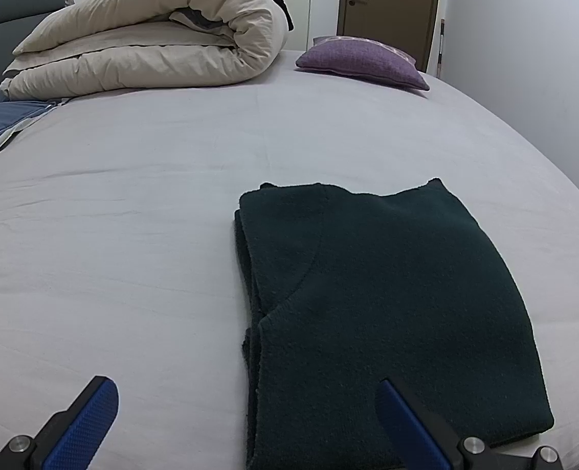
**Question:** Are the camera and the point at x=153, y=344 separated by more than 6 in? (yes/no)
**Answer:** Yes

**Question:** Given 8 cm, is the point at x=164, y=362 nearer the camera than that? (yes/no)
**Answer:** No

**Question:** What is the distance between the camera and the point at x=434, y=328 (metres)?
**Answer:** 0.19 m

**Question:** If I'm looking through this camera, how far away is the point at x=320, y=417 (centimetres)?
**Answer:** 15 cm

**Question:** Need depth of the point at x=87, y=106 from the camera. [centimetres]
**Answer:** 64 cm

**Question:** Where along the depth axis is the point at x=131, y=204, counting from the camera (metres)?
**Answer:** 0.32 m

